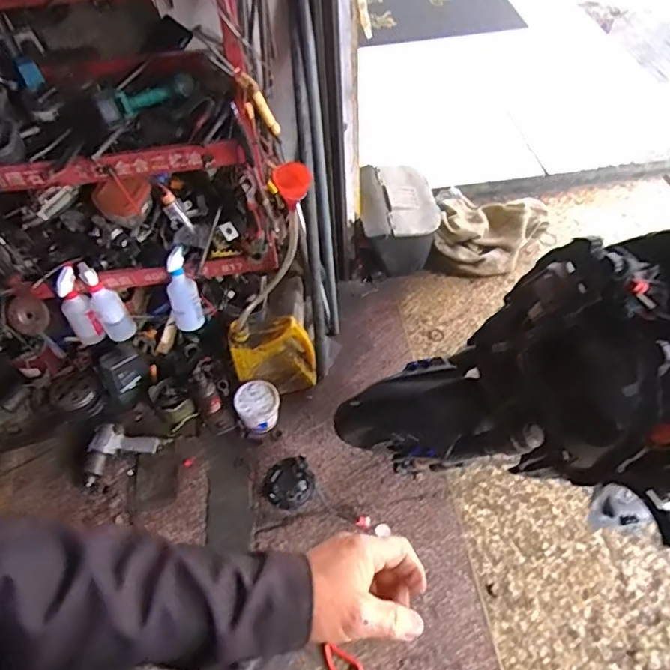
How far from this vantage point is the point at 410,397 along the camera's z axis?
1120 mm

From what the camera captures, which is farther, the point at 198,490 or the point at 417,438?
the point at 198,490

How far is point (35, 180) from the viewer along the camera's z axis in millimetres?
1099

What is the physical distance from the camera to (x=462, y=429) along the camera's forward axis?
1077mm

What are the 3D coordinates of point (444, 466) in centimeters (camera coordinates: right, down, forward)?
(23.7, 28.6, 115.8)

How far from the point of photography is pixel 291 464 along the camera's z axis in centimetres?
138.2

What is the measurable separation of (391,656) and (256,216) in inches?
40.93

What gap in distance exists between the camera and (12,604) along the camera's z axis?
31.3 centimetres

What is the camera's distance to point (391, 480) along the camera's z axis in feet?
4.75

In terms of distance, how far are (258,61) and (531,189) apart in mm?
1369

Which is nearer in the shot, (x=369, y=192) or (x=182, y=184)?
(x=182, y=184)

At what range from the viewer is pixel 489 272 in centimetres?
185.7

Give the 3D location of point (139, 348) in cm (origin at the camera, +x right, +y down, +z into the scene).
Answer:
(-58.9, 4.0, 160.4)

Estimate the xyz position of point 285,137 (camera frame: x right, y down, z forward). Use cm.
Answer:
(-13.0, -51.5, 138.6)

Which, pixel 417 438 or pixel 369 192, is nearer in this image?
pixel 417 438

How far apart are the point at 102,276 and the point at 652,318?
118.0 cm

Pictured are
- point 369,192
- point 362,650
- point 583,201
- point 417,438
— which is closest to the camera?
point 417,438

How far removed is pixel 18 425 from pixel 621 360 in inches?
61.98

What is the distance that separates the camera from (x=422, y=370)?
1.14 m

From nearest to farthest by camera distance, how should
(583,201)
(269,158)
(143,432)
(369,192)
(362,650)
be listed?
(362,650) < (269,158) < (143,432) < (369,192) < (583,201)

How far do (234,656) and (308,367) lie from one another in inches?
46.66

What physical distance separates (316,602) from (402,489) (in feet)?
3.59

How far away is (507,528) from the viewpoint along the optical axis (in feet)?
4.47
